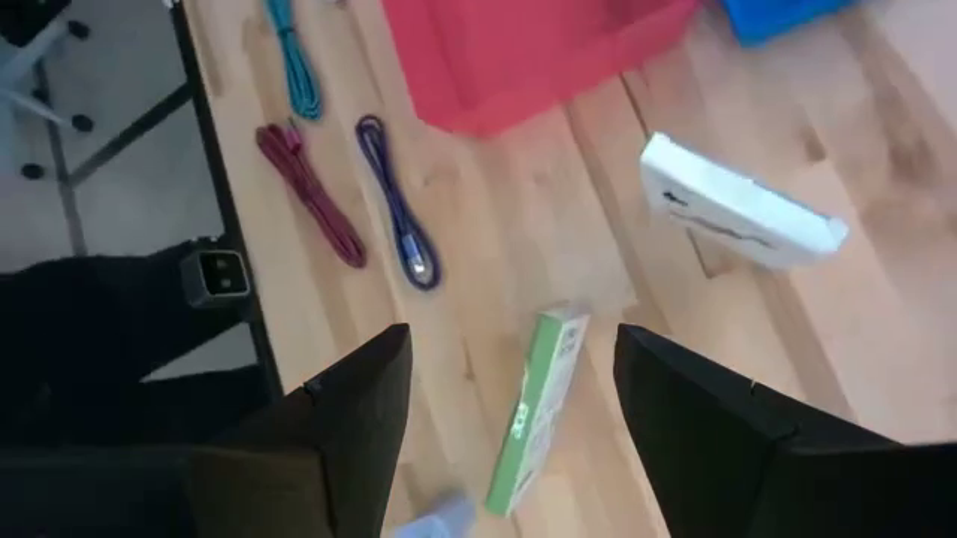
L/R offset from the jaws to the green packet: right by 2cm
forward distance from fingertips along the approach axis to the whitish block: 12cm
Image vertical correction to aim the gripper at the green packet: down
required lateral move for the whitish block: right
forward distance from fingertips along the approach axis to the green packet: 12cm
